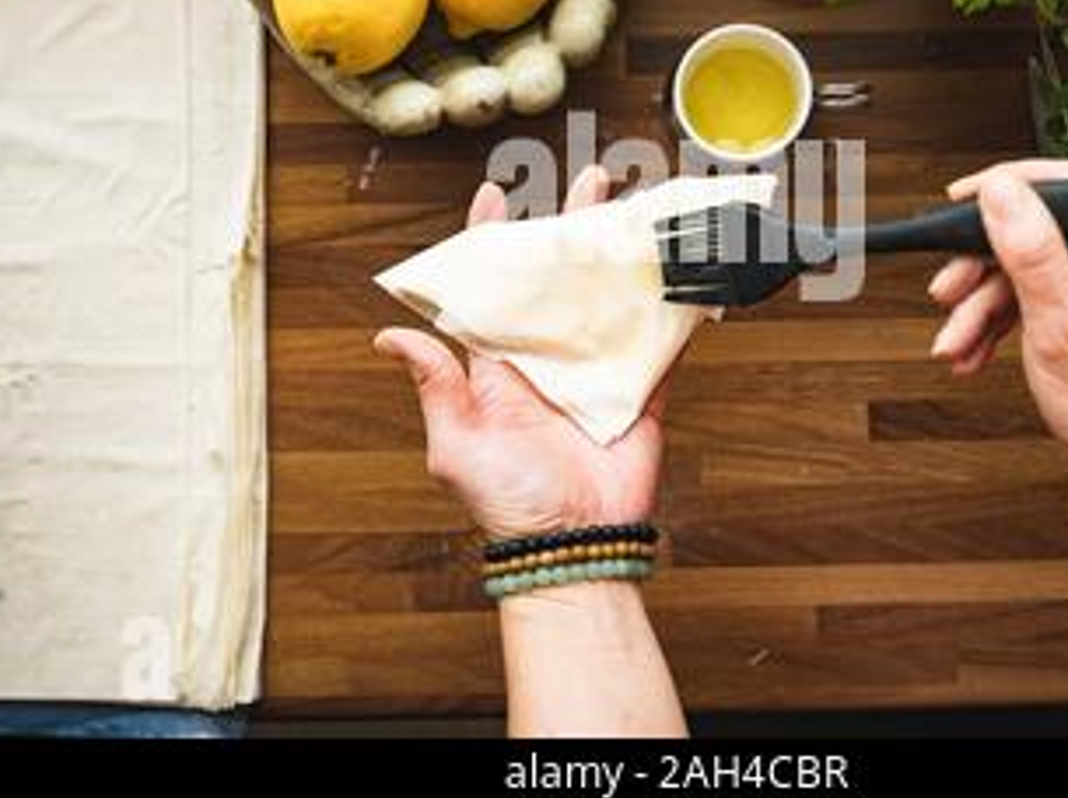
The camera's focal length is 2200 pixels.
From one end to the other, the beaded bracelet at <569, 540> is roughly 0.071 meters.
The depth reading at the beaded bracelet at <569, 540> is 0.897 meters.
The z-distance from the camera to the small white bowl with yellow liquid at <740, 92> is 0.974 meters.
